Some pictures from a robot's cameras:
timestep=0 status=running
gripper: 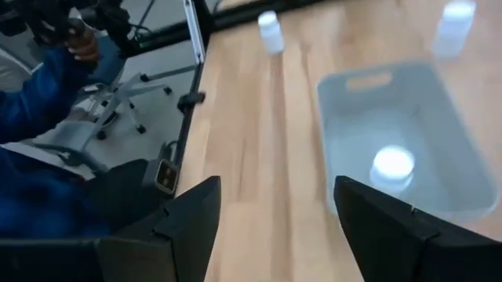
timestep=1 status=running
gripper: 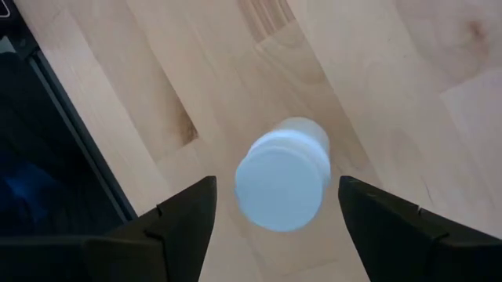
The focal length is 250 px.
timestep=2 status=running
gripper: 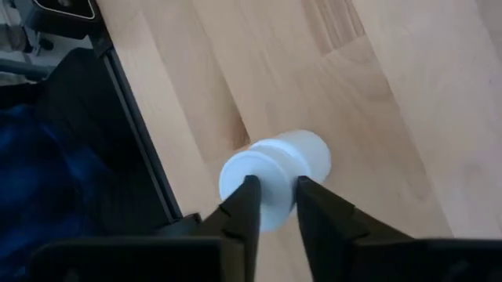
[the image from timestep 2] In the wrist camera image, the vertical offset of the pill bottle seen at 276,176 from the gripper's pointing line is 0.9 cm up.
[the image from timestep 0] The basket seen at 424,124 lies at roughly 34.0 cm from the camera.
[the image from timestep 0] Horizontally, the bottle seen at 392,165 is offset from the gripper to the right.
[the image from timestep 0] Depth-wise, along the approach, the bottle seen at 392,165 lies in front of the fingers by 12.8 cm.
